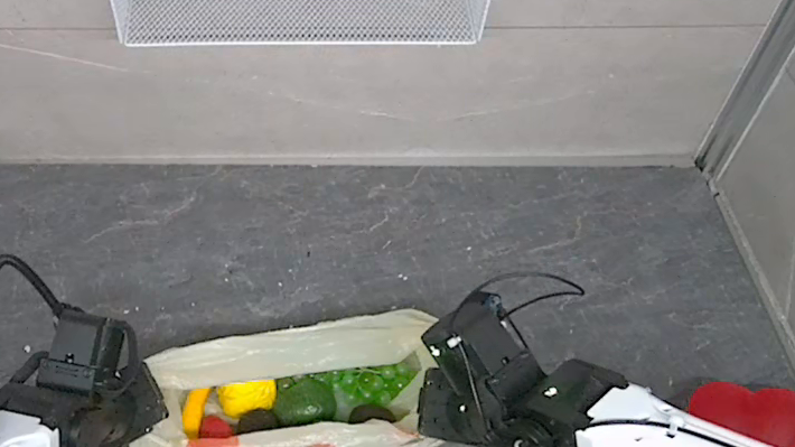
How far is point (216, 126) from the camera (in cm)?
121.2
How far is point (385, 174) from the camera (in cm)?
122.2
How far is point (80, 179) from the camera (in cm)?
122.0
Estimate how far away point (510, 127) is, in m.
1.233
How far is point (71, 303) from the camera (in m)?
1.074
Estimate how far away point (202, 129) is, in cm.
122.8
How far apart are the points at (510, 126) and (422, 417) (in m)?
0.599
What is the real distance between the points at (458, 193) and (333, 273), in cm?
24.4
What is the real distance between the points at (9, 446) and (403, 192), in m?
0.754
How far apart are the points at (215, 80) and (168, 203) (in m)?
0.190
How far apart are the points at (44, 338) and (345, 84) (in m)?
0.537
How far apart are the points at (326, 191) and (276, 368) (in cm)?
40.0
